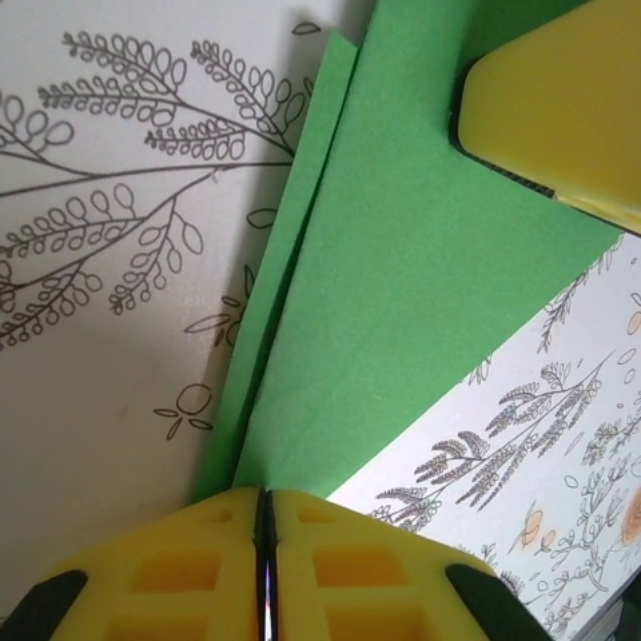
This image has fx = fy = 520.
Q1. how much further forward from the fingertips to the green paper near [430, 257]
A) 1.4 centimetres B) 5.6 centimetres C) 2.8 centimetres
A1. C) 2.8 centimetres

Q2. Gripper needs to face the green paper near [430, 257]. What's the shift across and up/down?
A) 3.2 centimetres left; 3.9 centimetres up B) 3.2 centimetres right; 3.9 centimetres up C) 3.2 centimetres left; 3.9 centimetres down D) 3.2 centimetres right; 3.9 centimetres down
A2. B) 3.2 centimetres right; 3.9 centimetres up

